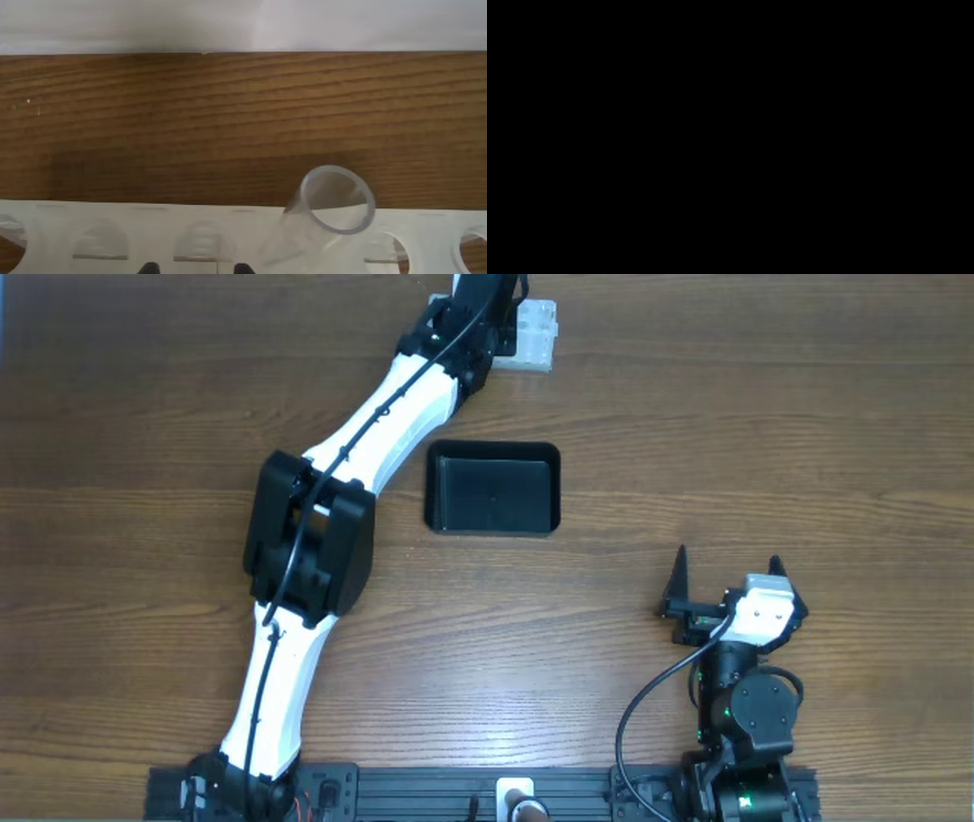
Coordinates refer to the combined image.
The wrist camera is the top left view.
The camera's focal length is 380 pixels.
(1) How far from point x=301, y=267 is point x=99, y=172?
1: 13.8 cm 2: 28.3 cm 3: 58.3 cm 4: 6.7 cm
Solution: 1
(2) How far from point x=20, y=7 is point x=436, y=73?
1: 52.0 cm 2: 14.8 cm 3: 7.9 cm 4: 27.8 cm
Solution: 4
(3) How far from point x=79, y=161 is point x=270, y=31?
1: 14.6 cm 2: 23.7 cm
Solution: 1
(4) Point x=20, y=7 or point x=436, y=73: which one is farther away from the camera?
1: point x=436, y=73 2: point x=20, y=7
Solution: 1
